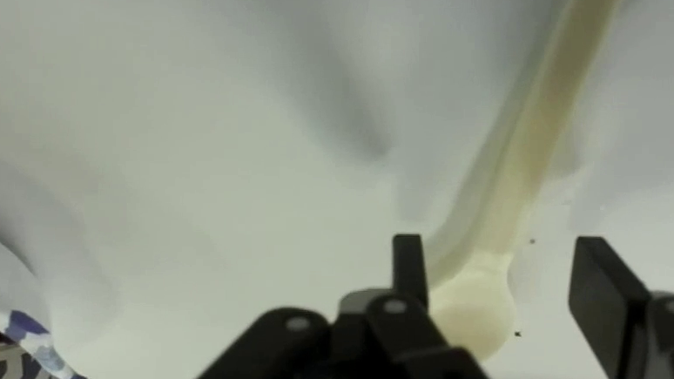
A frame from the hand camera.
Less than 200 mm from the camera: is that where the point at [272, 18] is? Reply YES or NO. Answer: YES
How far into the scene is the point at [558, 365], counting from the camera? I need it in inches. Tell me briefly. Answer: Relative to the camera, the point at [558, 365] sits at a depth of 9.3 in.
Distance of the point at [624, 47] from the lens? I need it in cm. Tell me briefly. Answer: The point at [624, 47] is at a depth of 13.4 cm.
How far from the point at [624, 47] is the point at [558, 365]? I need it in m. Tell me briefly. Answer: The point at [558, 365] and the point at [624, 47] sit about 0.144 m from each other.
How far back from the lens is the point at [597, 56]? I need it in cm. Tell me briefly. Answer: The distance from the camera to the point at [597, 56] is 13.5 cm.
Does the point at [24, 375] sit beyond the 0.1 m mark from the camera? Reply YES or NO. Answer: YES
